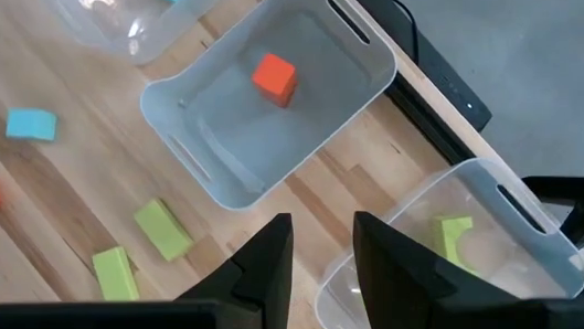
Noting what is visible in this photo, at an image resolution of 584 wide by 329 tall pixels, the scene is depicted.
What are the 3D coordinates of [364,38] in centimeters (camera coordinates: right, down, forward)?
(6.8, -11.8, 33.3)

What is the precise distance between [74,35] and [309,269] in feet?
1.23

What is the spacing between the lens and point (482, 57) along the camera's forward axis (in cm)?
124.0

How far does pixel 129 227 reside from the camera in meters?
0.39

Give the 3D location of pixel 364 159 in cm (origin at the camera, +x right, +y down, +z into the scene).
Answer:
(7.8, -0.5, 38.1)

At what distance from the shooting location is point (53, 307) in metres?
0.04

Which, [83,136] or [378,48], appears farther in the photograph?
[83,136]

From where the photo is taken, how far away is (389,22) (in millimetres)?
751

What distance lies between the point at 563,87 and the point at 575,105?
0.239 ft

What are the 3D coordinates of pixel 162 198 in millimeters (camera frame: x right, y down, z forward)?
(-142, 37, 393)

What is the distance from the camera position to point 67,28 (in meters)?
0.41

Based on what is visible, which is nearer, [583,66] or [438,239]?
[438,239]

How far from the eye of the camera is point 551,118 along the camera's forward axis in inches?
47.90

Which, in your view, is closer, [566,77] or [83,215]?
[83,215]

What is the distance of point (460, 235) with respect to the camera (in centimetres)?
37.3

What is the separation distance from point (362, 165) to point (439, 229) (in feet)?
0.33

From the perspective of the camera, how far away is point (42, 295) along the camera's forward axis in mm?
391

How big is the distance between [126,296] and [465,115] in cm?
68.9

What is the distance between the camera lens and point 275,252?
7.8cm

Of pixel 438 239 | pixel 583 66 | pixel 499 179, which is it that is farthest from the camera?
pixel 583 66

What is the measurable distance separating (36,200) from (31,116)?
0.09m

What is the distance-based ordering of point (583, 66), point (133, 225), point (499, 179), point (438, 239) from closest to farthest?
point (499, 179), point (438, 239), point (133, 225), point (583, 66)

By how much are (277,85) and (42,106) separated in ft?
0.92
